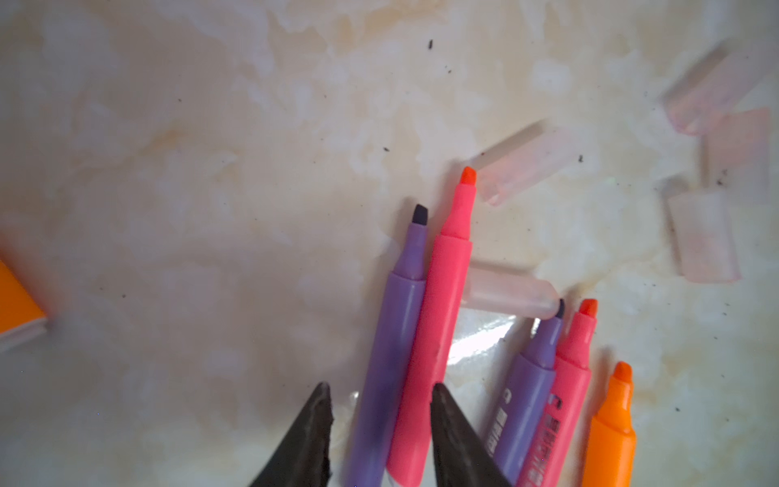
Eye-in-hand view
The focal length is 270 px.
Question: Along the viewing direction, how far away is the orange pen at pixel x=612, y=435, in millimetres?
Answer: It's roughly 116 millimetres from the lens.

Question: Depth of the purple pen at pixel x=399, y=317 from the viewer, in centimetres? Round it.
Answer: It's roughly 11 centimetres from the lens.

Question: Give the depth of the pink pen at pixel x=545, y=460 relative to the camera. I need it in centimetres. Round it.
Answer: Around 11 centimetres.

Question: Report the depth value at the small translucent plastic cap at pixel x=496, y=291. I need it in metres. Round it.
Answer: It's roughly 0.11 metres from the lens.

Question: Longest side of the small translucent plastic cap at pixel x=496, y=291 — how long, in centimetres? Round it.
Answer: It's 4 centimetres long.

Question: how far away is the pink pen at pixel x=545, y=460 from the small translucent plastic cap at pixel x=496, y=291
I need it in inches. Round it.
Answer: Estimated: 3 inches.

